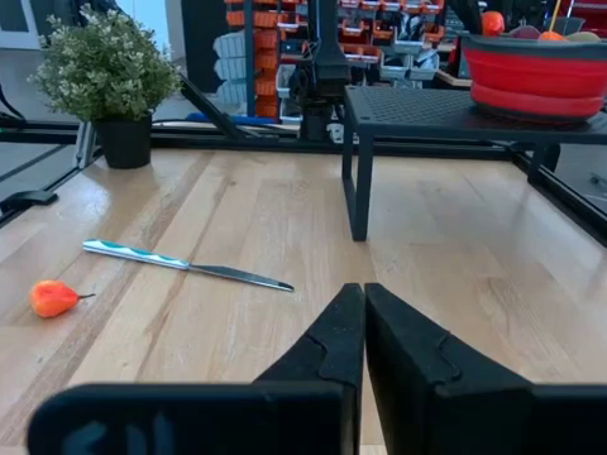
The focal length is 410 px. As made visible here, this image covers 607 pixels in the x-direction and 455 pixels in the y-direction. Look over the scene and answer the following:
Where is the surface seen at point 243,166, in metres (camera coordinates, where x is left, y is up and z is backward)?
(0.097, 0.100, -0.673)

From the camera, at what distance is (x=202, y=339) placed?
32.9 centimetres

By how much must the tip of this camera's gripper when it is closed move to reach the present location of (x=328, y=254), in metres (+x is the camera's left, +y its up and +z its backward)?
(-0.012, -0.010, -0.334)

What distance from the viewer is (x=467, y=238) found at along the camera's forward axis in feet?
1.586

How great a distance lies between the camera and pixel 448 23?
2245 mm

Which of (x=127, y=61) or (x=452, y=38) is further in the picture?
(x=452, y=38)

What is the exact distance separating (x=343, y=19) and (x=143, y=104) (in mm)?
1959

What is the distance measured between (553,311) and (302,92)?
514mm

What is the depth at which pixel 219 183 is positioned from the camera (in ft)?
1.988

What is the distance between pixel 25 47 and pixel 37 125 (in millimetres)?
5794

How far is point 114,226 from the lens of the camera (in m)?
0.486

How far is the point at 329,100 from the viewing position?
710 millimetres

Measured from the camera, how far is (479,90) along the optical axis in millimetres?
454

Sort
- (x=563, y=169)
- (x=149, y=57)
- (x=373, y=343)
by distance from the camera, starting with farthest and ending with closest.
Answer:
1. (x=563, y=169)
2. (x=149, y=57)
3. (x=373, y=343)

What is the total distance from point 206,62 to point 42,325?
455.1 cm

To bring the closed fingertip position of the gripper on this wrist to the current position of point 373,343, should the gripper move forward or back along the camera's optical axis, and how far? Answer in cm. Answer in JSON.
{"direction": "back", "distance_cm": 2.1}

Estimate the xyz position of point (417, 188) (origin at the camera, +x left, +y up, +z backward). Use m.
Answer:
(-0.175, 0.059, -0.614)

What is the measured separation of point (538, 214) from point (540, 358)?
11.56 inches

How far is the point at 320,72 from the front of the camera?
0.664 metres

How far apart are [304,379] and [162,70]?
0.622 m

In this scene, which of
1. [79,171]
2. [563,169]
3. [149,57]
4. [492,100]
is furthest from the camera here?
[563,169]

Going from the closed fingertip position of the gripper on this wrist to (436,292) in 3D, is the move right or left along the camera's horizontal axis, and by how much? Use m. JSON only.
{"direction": "right", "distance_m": 0.114}

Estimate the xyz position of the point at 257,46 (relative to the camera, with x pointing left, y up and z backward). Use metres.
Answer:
(0.297, 1.180, -2.666)

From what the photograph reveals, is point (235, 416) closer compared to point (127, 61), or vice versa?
point (235, 416)

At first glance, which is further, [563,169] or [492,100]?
[563,169]

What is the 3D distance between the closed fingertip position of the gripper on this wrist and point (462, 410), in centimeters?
6.2

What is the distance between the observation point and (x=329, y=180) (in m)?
0.635
